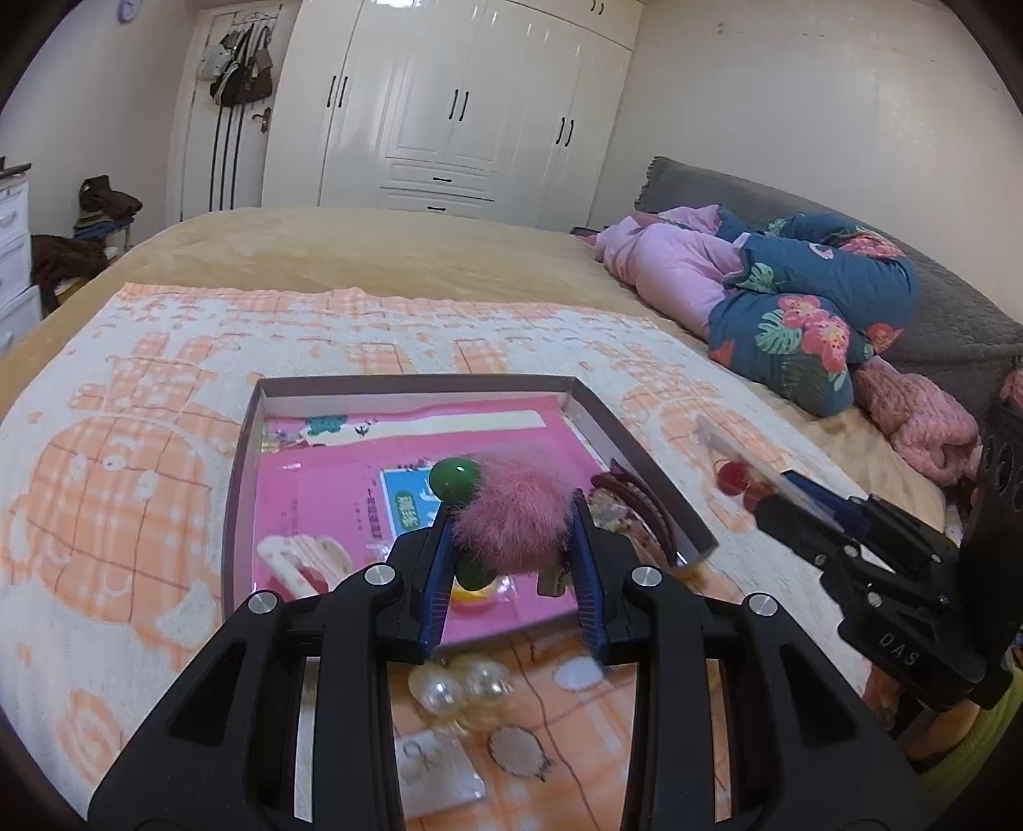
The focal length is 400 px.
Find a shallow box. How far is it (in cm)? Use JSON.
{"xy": [240, 461], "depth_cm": 20.6}
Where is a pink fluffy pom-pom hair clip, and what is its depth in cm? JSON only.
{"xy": [515, 521], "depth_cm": 9.1}
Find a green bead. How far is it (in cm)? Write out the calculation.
Pixel: (452, 477)
Endpoints: (436, 497), (476, 462)
Size in pixels = sqrt((476 - 436)^2 + (497 - 462)^2) = 53 px
Actual size: about 1.4 cm
Distance from the camera = focal length * actual size / size in pixels = 400 * 1.4 / 53 = 10.6 cm
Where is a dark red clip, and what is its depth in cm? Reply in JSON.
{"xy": [639, 499], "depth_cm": 28.1}
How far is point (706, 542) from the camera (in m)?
0.247
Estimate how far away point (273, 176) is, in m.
1.816
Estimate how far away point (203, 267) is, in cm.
54.2
